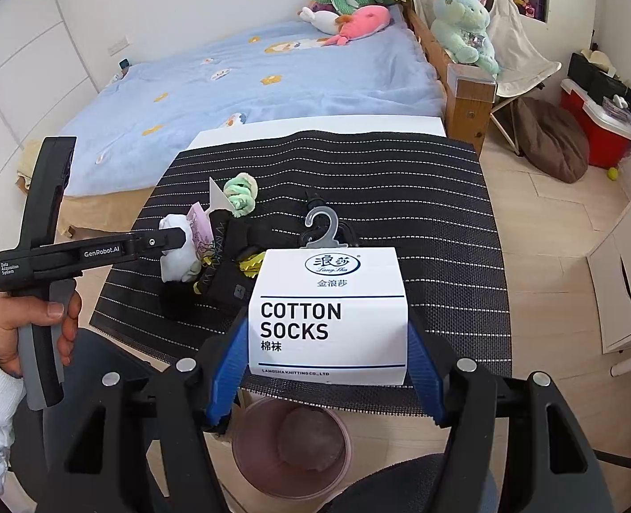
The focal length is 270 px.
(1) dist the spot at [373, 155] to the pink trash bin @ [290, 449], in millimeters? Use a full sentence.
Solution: The spot at [373, 155] and the pink trash bin @ [290, 449] are 611 mm apart.
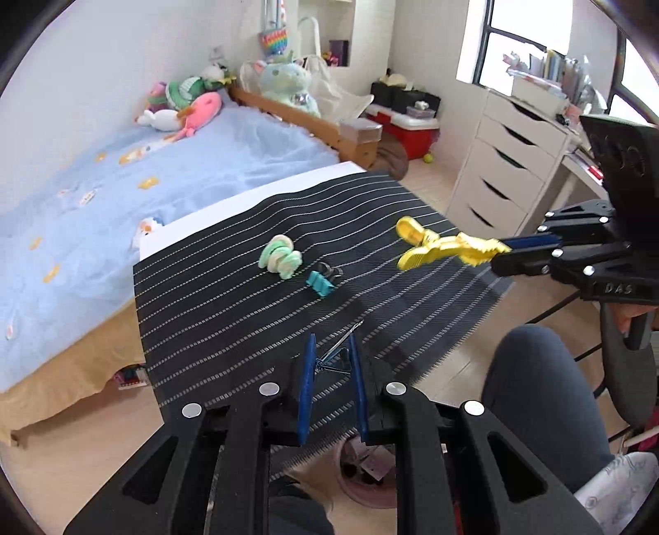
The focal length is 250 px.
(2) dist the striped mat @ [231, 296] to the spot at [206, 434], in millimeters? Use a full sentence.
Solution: The striped mat @ [231, 296] and the spot at [206, 434] are 201 mm apart.
